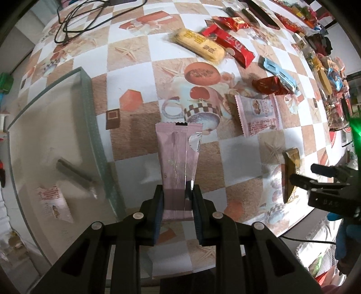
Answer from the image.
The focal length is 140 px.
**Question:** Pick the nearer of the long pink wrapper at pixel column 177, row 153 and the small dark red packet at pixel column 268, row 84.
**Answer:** The long pink wrapper

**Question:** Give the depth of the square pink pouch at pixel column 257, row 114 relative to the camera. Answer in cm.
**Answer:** About 18.2 cm

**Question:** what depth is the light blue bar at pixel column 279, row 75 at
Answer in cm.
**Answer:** About 18.4 cm

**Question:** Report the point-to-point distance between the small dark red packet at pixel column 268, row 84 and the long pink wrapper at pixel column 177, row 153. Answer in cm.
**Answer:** About 19.2 cm

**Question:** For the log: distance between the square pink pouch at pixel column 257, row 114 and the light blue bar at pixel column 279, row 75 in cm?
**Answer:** About 12.1 cm

